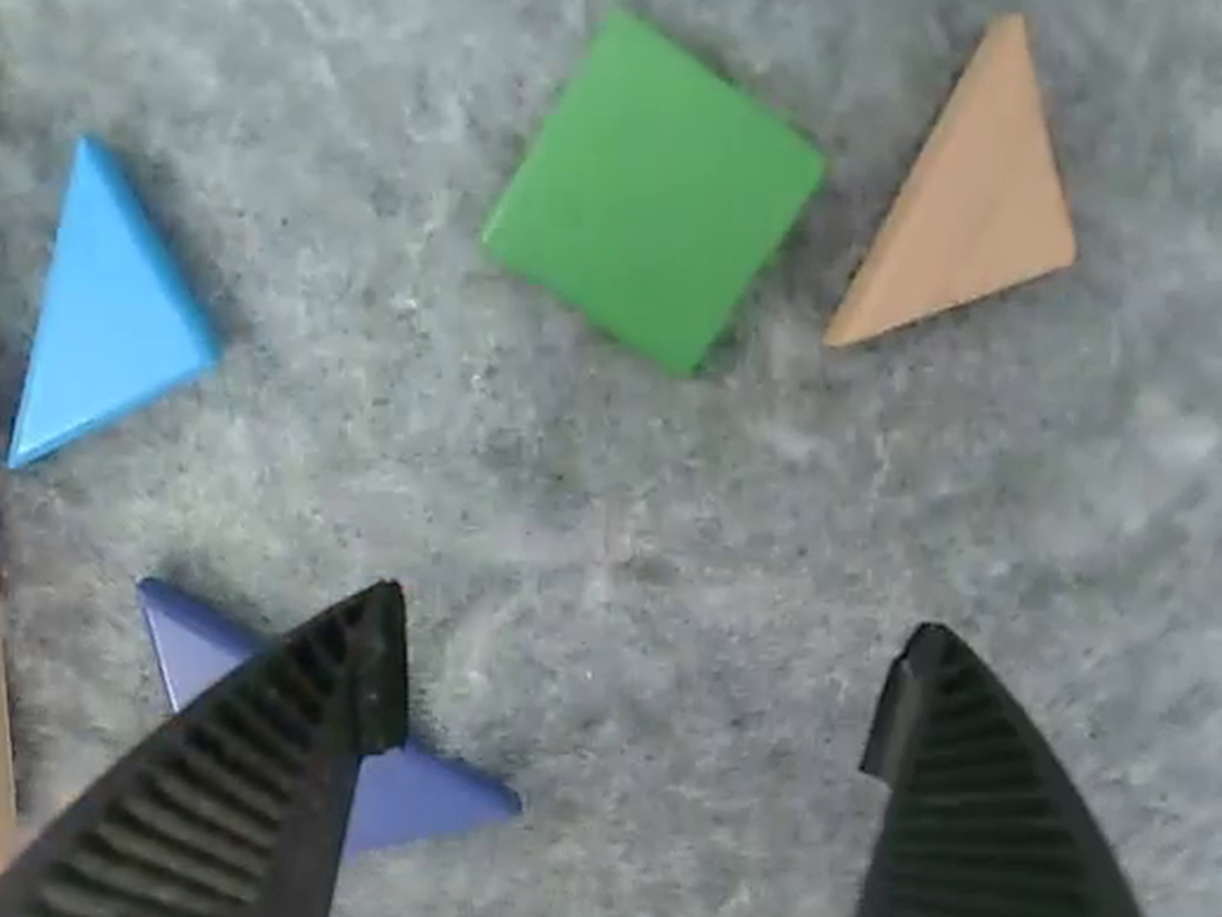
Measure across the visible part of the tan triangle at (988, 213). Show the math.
Actual span ≈ 2.7 cm
Opposite edges: (910, 172), (1073, 257)
Apparent span = sqrt((1073 - 910)^2 + (257 - 172)^2) = 184 px
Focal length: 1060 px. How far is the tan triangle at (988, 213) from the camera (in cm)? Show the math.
Distance = focal length * actual span / apparent span = 1060 * 2.7 / 184 = 15.6 cm
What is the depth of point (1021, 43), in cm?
15.0
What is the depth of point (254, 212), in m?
0.16
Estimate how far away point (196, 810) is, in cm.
9.1
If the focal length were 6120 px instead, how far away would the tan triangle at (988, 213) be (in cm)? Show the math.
Distance = focal length * actual span / apparent span = 6120 * 2.7 / 184 = 89.8 cm
